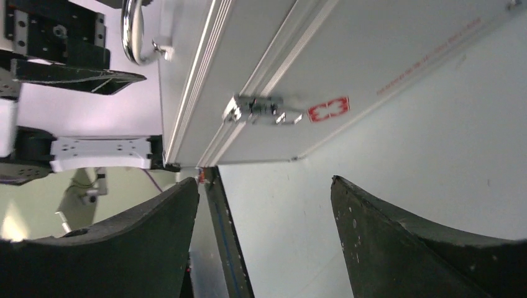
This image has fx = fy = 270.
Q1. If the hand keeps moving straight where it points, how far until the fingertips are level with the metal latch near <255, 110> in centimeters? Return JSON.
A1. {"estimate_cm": 5.2}

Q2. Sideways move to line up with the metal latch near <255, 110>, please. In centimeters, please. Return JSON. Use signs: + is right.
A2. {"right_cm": -0.7}

